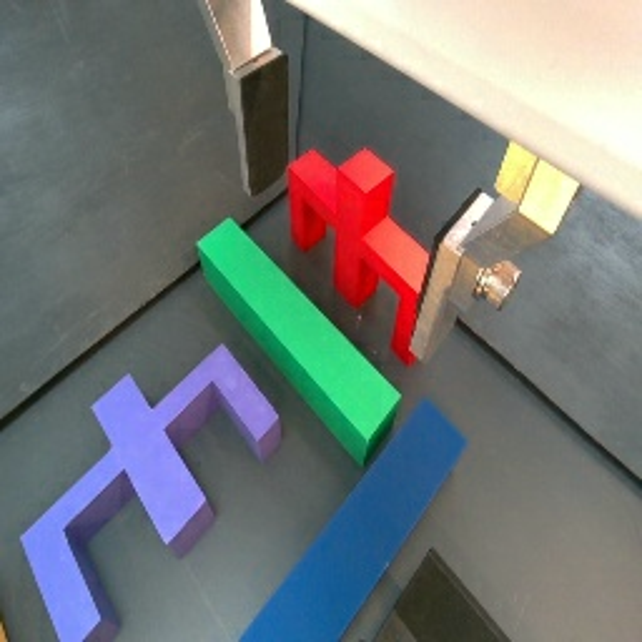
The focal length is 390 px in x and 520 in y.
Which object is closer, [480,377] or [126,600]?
[126,600]

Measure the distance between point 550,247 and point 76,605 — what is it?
14.75 inches

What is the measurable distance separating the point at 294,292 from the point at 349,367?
69 mm

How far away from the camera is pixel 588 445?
0.982 ft

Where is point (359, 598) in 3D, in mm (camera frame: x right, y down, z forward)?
(26, 115, 219)

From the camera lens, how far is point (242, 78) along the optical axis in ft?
0.43

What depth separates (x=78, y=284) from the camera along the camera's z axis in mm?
324

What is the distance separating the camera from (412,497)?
24.5 cm

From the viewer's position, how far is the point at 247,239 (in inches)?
13.76

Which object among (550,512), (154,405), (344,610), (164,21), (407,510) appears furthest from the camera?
(164,21)

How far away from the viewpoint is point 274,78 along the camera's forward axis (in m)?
0.14

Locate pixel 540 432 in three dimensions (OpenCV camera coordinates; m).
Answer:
(0.177, 0.064, 0.304)

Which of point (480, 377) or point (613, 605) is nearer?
point (613, 605)

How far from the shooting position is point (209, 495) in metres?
0.28

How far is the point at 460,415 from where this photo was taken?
311 mm

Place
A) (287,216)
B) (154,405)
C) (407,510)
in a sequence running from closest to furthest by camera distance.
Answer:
1. (407,510)
2. (154,405)
3. (287,216)

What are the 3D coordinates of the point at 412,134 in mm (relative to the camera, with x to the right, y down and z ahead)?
(94, -135, 370)

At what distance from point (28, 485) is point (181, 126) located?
0.26 m

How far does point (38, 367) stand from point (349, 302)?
261 mm

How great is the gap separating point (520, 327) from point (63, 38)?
0.41m

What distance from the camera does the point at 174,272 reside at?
365mm

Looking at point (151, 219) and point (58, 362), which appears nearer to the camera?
point (58, 362)

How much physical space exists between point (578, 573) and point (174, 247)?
36.9 centimetres
